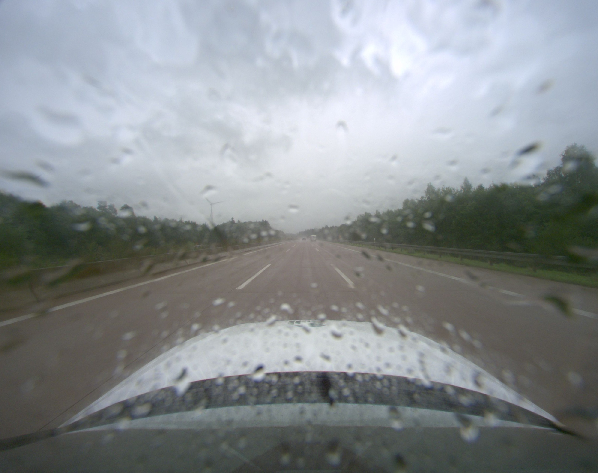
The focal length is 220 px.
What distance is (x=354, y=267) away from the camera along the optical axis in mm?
10509

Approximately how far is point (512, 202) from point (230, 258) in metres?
38.3

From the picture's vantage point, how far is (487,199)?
32.5 meters

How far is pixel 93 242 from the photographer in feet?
25.1

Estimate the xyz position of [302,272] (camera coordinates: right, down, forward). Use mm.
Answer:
(-42, 1550, 9341)

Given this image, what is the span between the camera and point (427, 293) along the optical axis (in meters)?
5.78

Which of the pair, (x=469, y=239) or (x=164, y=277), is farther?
(x=469, y=239)

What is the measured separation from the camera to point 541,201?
33364 millimetres

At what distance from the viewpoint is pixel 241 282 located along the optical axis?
7497 mm

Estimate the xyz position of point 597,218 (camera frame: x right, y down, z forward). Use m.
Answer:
(35.34, -2.00, 26.88)

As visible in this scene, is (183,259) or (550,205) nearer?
(183,259)

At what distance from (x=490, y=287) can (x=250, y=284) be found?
7077mm

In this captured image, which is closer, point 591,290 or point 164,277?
point 591,290

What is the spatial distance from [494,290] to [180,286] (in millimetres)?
9295

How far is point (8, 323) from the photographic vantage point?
4.17 m

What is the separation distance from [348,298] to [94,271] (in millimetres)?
8014

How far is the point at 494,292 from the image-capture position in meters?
5.92

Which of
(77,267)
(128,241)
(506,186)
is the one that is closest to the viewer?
(77,267)

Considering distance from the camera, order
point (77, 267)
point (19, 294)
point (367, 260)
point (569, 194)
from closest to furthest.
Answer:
point (19, 294), point (77, 267), point (367, 260), point (569, 194)

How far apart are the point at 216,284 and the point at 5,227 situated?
4171 cm

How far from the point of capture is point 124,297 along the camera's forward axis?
19.6 ft

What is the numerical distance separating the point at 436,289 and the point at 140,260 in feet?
36.1

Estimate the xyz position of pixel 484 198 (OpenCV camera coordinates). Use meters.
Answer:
(27.20, -5.47, 33.52)
